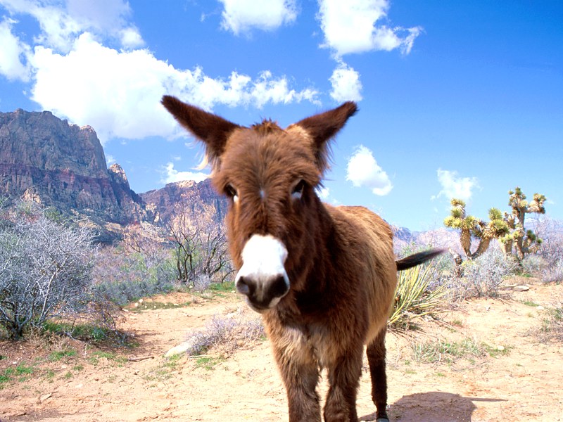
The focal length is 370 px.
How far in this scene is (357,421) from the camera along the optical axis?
286 centimetres

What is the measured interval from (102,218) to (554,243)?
75348 millimetres

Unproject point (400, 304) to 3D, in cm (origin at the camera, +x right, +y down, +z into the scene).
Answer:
(281, 223, 866)

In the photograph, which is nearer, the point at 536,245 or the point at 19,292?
the point at 19,292

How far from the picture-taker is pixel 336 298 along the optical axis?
266 centimetres

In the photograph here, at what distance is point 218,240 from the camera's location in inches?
851

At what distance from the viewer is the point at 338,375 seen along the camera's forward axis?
2693 millimetres

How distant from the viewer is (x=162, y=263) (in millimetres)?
20500

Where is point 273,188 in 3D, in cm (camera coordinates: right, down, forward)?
(-5, -13, 206)

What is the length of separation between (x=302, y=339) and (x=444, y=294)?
8173 mm

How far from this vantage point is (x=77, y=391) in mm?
6133

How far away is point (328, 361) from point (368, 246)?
1219 millimetres

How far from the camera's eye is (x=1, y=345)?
750 centimetres

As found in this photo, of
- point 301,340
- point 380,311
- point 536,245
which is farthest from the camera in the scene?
point 536,245

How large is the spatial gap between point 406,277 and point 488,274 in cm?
404

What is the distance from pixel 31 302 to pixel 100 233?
4.33m

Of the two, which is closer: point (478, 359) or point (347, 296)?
point (347, 296)

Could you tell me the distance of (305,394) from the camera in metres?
2.76

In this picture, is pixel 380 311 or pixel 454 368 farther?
pixel 454 368

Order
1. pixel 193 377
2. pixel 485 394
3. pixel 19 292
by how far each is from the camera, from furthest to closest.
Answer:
pixel 19 292, pixel 193 377, pixel 485 394

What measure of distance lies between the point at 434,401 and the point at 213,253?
1643 cm

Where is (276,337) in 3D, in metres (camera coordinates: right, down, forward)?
(-0.04, 0.98, 2.81)

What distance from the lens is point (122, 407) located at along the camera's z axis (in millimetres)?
5473
